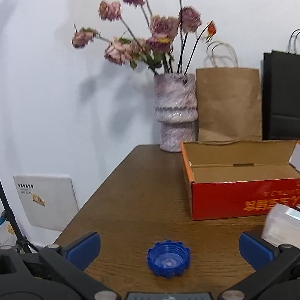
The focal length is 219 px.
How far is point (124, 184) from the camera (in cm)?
49.7
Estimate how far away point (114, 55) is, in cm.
47.5
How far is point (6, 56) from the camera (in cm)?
71.2
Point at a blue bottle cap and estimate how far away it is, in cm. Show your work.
Position in the image: (168, 258)
Endpoints: (146, 259), (190, 259)
Apparent size = 190 - 146 = 44 px
Real size ≈ 5.4 cm
Distance from the camera = focal length · real size / apparent size = 219 · 5.4 / 44 = 26.9 cm
